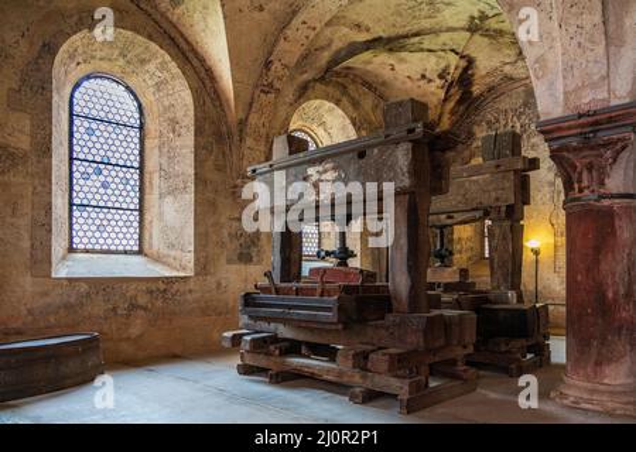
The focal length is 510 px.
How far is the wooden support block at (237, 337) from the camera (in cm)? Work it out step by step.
Edge pixels: (220, 337), (254, 332)
Actual size ≈ 40.8 cm
Size in pixels = √((254 - 220)² + (337 - 332)²) = 34 px
Distance = focal length × actual size / size in pixels = 510 × 40.8 / 34 = 612.0 cm
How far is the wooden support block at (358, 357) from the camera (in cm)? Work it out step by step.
Edge pixels: (337, 350), (376, 350)
Actual size ≈ 35.9 cm
Size in pixels = 376 - 337 = 39 px
Distance = focal length × actual size / size in pixels = 510 × 35.9 / 39 = 469.5 cm
